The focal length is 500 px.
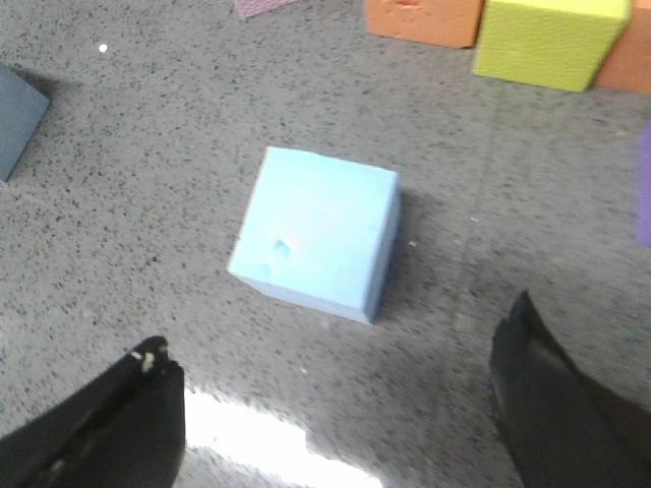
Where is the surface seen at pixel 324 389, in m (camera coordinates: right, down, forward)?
(0.001, 0.078, 0.248)

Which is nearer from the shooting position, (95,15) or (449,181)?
(449,181)

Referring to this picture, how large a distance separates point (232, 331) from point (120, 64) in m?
0.192

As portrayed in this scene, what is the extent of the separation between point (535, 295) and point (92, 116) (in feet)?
0.915

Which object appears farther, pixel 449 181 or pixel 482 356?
pixel 449 181

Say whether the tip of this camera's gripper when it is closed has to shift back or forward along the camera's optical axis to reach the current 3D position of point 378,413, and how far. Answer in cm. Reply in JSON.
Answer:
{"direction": "forward", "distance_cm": 12.5}

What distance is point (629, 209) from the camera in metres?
0.252

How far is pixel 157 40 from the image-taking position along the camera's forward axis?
1.078ft

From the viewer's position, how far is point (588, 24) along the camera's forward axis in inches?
9.02

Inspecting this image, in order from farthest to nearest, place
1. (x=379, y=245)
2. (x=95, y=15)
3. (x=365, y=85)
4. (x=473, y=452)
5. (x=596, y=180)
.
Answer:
(x=95, y=15), (x=365, y=85), (x=596, y=180), (x=473, y=452), (x=379, y=245)

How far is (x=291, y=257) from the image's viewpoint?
8.26 inches

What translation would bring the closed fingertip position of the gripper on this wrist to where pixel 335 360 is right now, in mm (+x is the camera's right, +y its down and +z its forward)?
(4, 32, 135)

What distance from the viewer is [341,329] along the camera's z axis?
256 mm

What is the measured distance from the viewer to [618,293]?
24.1 cm

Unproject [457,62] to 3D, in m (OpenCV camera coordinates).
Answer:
(0.078, -0.098, 0.291)

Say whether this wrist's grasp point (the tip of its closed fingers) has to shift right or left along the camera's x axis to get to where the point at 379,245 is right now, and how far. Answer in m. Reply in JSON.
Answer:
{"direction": "right", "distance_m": 0.021}

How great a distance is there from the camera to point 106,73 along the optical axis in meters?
0.326

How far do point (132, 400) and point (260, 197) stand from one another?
137 mm

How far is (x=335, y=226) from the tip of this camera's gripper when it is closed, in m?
0.101

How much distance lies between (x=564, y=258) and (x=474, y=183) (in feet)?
0.190

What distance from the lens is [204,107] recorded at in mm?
307

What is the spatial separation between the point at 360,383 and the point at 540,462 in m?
0.160

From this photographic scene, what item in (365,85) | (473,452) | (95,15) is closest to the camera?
(473,452)

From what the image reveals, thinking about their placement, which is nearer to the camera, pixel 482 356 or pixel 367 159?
pixel 482 356

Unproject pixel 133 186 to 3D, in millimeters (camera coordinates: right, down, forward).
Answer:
(-111, -27, 297)

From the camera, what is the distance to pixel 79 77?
32.8cm

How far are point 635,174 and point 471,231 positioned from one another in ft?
0.284
